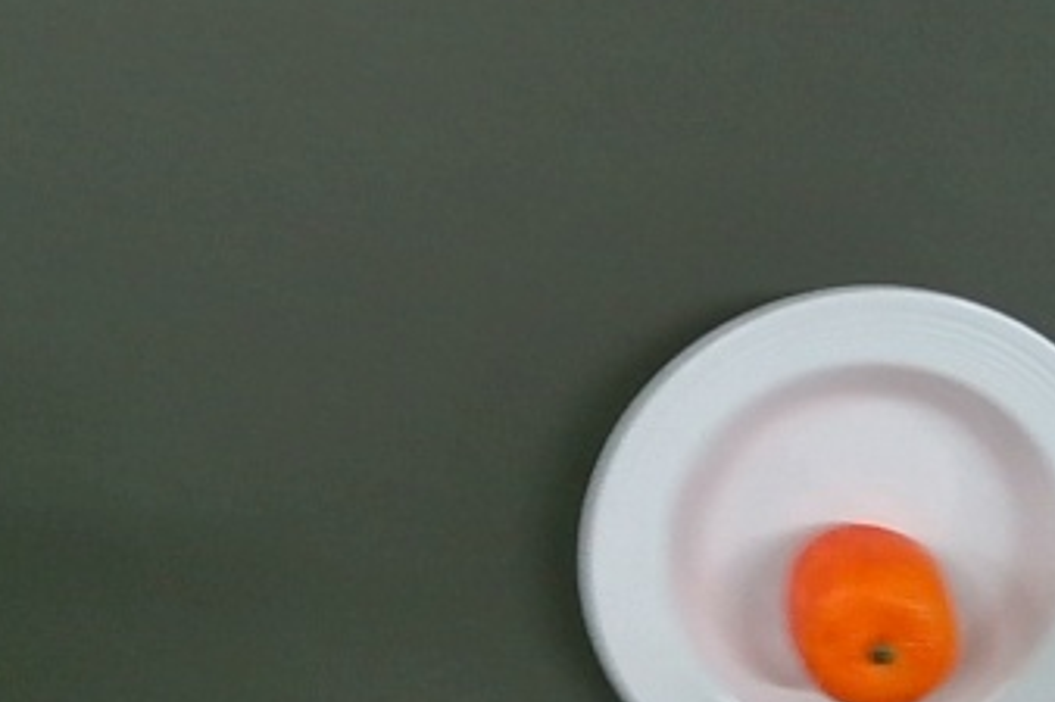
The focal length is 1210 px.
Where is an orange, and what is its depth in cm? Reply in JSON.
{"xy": [872, 613], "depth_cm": 45.1}
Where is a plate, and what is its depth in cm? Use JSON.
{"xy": [906, 410], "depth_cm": 47.9}
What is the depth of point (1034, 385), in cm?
45.9
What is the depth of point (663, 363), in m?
0.490
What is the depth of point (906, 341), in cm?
45.8
